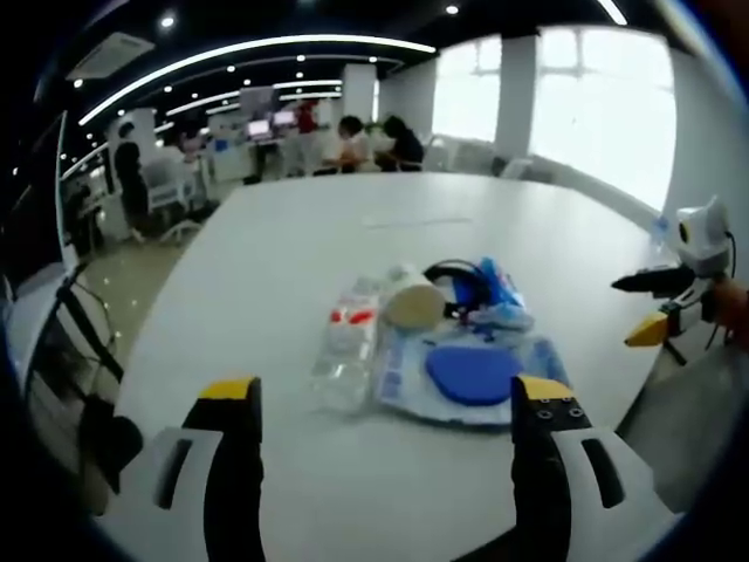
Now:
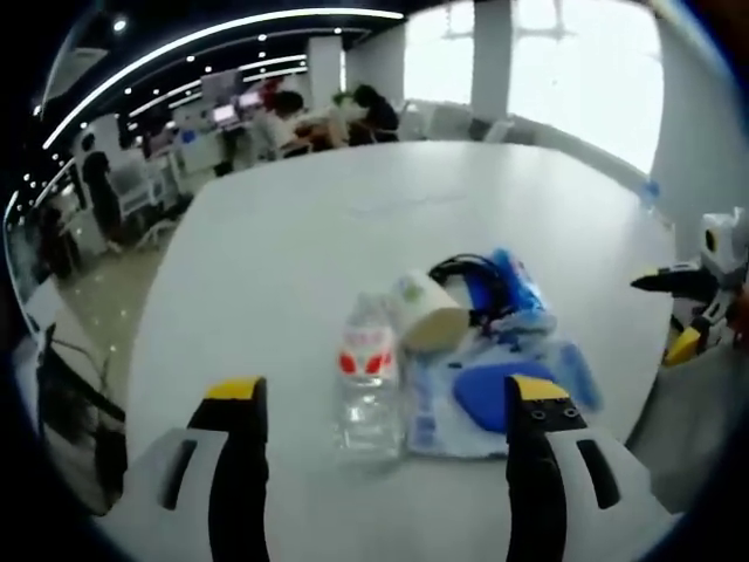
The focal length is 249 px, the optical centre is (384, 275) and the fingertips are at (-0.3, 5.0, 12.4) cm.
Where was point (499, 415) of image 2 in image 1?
[464, 389]
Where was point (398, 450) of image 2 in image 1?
[365, 399]
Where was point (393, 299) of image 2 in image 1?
[384, 283]
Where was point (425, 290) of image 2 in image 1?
[409, 274]
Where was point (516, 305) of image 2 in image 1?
[495, 302]
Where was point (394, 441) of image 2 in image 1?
[363, 392]
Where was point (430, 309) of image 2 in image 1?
[409, 285]
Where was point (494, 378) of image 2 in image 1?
[464, 359]
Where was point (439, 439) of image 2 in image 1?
[404, 395]
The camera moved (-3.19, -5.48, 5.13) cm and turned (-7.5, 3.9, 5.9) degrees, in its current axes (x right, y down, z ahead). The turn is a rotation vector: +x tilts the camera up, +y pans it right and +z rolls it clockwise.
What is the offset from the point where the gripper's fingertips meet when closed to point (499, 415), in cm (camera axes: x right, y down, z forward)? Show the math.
In image 1: (464, 389)
Lens distortion: too large to triangulate
Depth ≈ 18.3 cm
Right of the camera ≈ 10.4 cm
Down from the camera ≈ 12.6 cm
Offset = (right, down, depth) - fingertips = (10.4, 12.6, 18.3) - (-0.3, 5.0, 12.4) = (10.7, 7.6, 5.9) cm
Is that point where the fingertips would close? no
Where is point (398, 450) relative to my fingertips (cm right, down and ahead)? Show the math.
In image 1: (365, 399)
Lens distortion: too large to triangulate
Depth ≈ 16.7 cm
Right of the camera ≈ 1.1 cm
Down from the camera ≈ 14.2 cm
Offset = (right, down, depth) - fingertips = (1.1, 14.2, 16.7) - (-0.3, 5.0, 12.4) = (1.4, 9.2, 4.3) cm
Is that point where the fingertips would close? no
